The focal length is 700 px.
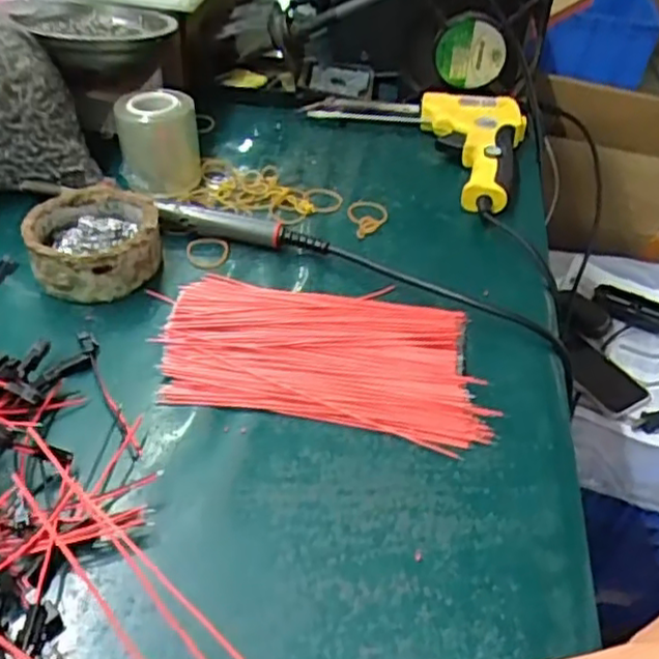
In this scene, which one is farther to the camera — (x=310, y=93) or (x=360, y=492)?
(x=310, y=93)

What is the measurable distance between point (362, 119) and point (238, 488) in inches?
16.34

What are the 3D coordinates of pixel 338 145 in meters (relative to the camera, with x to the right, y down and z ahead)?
(0.008, -0.165, 0.631)

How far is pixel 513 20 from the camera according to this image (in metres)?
0.62

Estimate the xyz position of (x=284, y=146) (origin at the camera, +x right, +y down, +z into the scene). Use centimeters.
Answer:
(-4.1, -16.5, 63.5)

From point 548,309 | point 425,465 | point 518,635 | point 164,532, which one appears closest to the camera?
point 518,635

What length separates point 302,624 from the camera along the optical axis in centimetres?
30.9

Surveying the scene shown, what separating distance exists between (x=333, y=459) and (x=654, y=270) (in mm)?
891

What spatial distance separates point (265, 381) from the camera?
1.334ft

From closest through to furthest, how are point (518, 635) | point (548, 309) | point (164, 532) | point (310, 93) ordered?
1. point (518, 635)
2. point (164, 532)
3. point (548, 309)
4. point (310, 93)

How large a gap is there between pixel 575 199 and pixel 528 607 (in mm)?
829

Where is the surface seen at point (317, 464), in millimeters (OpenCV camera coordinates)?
(-6, 72, 374)

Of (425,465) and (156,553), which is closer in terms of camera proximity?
(156,553)

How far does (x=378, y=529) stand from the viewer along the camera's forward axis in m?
0.35

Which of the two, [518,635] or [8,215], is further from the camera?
[8,215]

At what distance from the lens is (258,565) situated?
330 millimetres

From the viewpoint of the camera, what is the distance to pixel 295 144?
0.63m

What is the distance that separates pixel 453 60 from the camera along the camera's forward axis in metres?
0.63

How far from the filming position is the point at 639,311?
102.0cm

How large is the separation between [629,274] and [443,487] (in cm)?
84.1

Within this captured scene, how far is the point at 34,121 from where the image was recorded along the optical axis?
514mm

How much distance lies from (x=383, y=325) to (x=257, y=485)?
5.04 inches

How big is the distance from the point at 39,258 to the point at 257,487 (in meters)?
0.21
